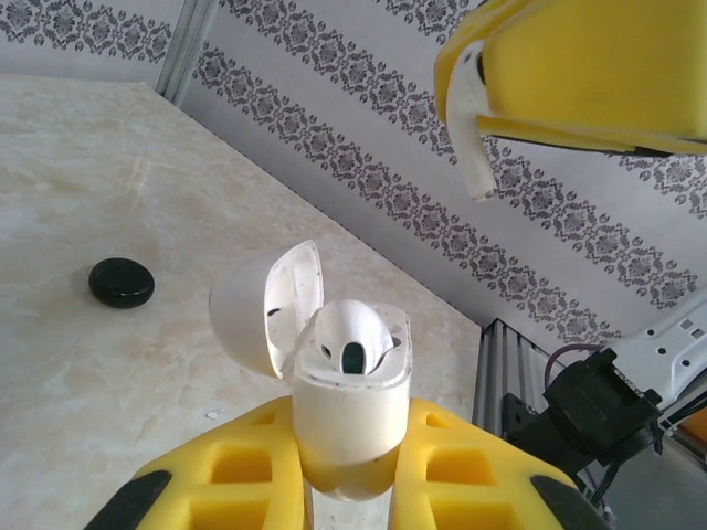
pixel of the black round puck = (120, 282)
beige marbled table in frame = Yes
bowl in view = No
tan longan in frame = No
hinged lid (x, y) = (261, 309)
